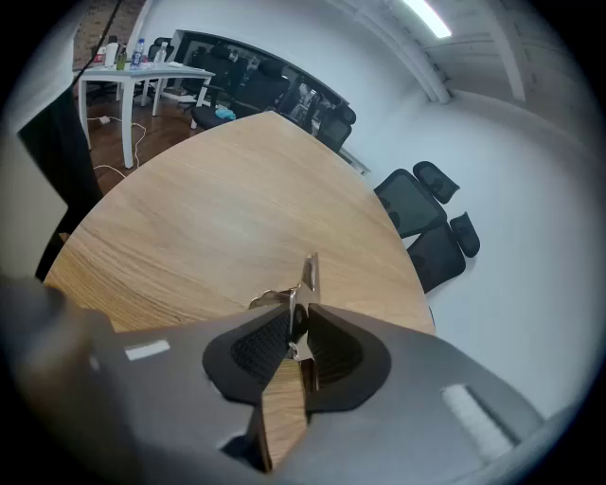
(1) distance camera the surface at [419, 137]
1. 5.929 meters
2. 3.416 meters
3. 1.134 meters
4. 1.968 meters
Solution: 3
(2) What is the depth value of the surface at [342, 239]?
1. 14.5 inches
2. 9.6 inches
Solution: 2
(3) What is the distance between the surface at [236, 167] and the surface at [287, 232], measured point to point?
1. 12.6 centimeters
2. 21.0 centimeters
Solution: 1
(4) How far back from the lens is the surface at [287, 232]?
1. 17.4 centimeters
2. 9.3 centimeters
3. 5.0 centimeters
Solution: 1
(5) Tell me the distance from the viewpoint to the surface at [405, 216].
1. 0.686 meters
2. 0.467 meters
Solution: 1
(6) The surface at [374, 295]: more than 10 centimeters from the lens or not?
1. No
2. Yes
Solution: 2
